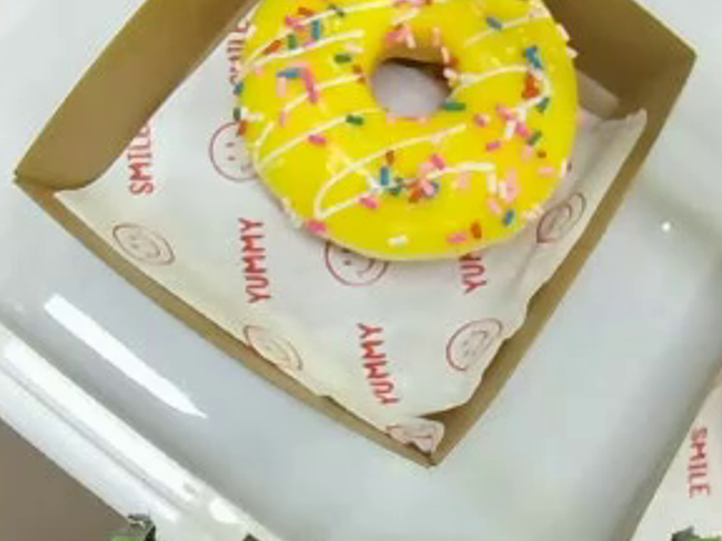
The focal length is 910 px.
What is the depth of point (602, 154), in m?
0.253
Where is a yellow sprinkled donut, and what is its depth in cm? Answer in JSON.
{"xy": [442, 184], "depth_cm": 22.3}
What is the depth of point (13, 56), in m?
0.252
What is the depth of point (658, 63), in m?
0.250
